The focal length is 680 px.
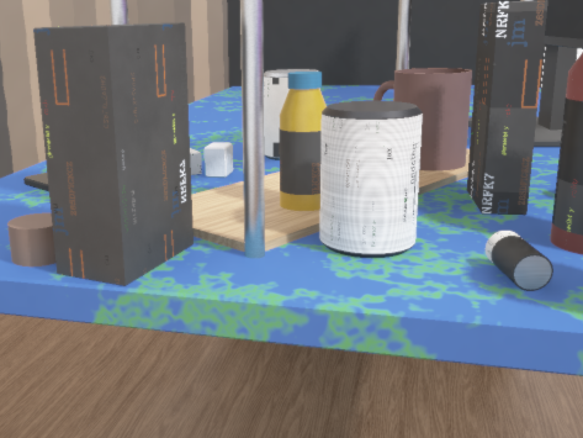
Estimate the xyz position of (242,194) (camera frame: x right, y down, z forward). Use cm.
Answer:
(-5.0, -2.5, 67.8)

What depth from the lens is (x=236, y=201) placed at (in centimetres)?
65.1

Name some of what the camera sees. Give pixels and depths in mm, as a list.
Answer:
- box [116,147]: 434 mm
- bottle [301,142]: 602 mm
- can [370,178]: 502 mm

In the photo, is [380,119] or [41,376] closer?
[380,119]

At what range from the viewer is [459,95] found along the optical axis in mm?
760

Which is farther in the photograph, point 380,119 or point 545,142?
point 545,142

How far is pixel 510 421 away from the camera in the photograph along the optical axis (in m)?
1.611

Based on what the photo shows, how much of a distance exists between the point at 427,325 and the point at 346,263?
0.327ft

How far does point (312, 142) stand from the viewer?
1.977 ft

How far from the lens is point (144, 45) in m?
0.453

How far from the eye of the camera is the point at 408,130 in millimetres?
500

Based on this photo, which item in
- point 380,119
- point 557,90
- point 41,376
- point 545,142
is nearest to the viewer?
point 380,119

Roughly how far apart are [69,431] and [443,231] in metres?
1.206

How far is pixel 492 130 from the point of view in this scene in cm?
61.7

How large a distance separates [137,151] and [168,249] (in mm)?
89

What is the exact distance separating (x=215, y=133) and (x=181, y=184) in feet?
1.879

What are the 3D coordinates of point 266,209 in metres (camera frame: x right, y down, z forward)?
(-0.023, -0.009, 0.626)

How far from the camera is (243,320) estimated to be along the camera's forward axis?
44.9 cm
